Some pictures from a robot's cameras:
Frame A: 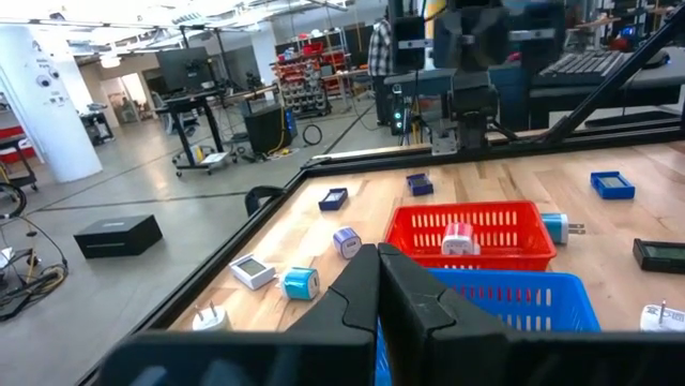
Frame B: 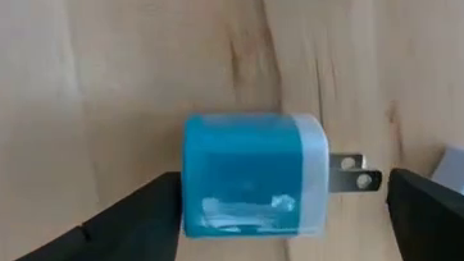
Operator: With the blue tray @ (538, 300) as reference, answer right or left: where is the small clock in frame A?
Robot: Left
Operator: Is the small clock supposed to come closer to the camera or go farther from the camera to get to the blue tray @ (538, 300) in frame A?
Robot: Closer
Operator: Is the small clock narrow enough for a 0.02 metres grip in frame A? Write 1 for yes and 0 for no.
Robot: 0
